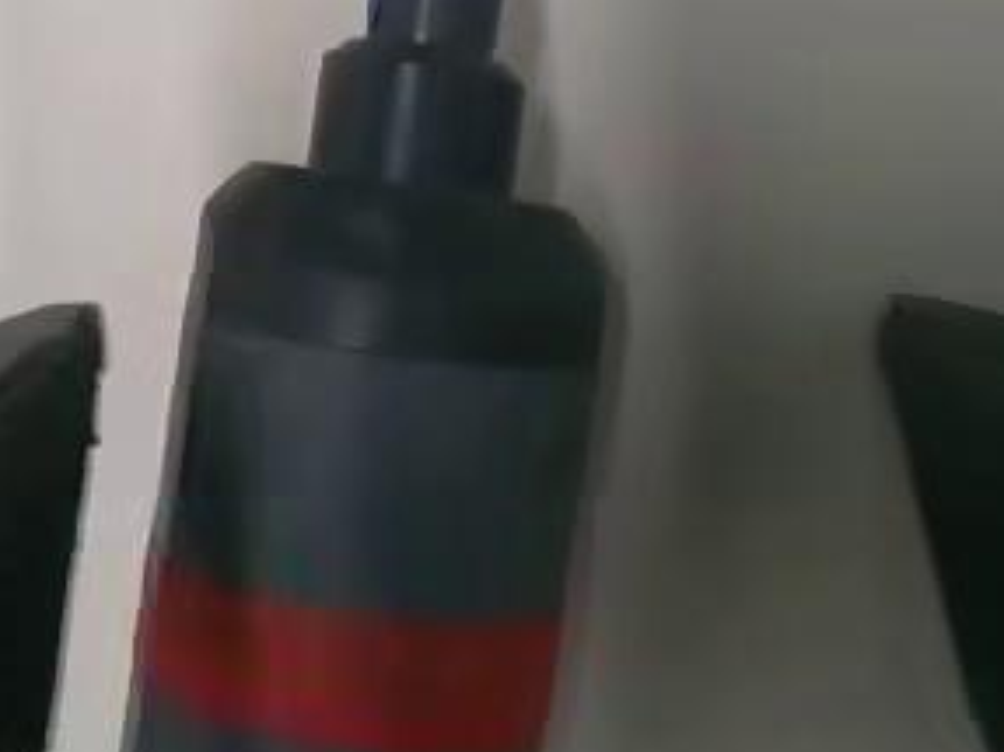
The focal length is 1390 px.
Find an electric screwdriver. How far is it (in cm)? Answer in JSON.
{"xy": [351, 606], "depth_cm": 9.0}
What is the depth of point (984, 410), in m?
0.084
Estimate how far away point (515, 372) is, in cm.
9.2
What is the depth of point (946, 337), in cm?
9.0
